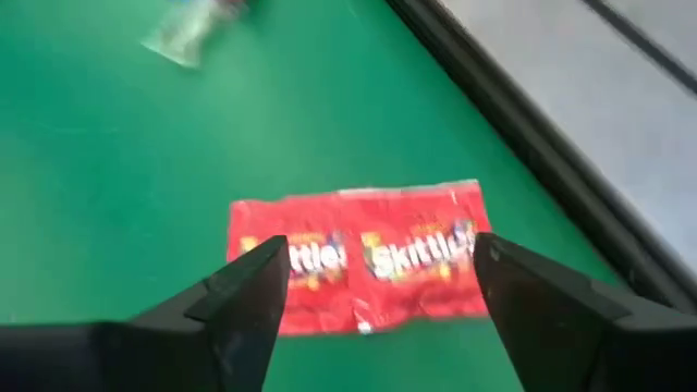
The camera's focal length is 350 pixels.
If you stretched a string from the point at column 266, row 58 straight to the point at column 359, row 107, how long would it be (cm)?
7.8 cm
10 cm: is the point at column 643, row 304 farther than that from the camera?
No
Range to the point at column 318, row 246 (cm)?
19.4 cm
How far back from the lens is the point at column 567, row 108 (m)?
0.241 m
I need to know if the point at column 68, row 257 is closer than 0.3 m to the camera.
Yes
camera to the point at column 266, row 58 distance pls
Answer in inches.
9.9 in
